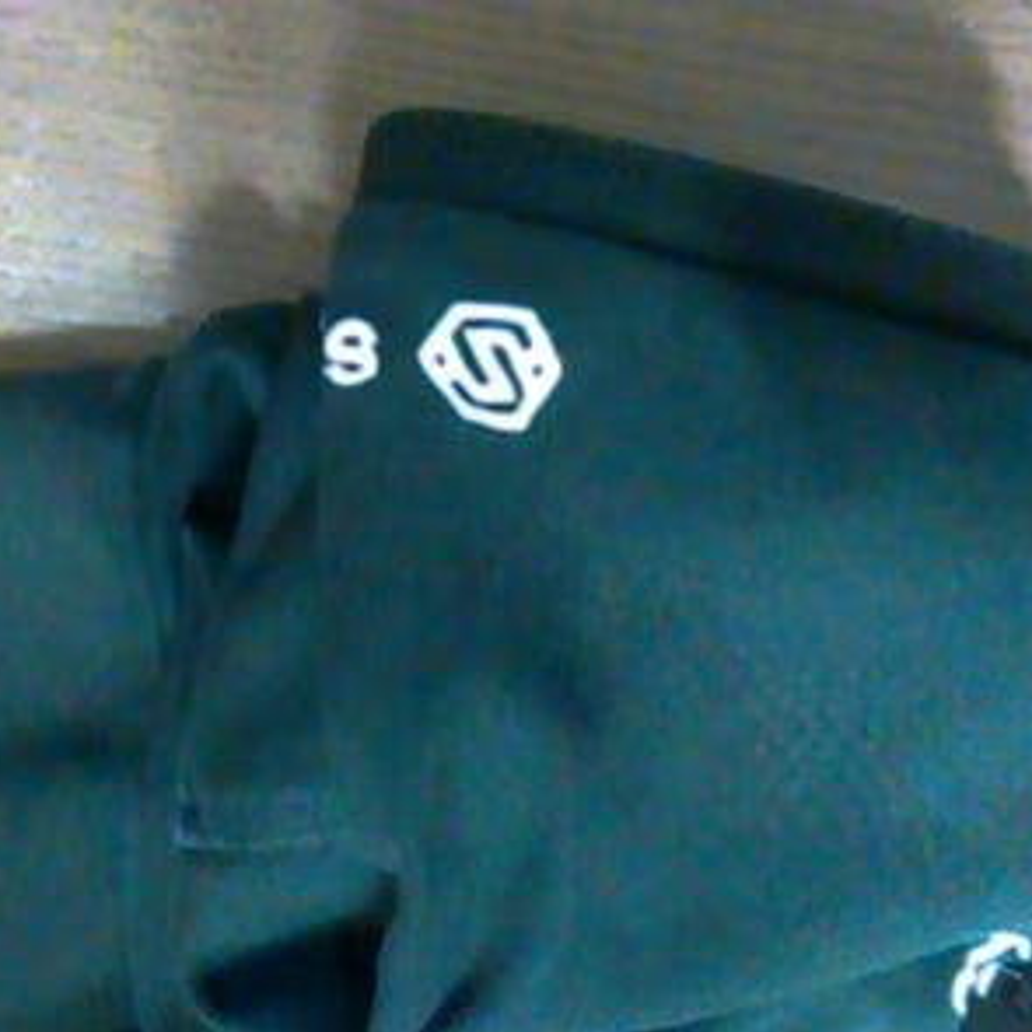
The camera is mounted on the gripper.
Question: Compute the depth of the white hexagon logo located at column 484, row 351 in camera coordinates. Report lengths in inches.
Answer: 5.7 inches

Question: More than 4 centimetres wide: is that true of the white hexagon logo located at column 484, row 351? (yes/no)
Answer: No

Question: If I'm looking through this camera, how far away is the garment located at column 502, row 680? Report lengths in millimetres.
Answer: 143 millimetres

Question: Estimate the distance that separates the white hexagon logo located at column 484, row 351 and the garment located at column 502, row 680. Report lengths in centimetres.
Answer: 4.2 centimetres

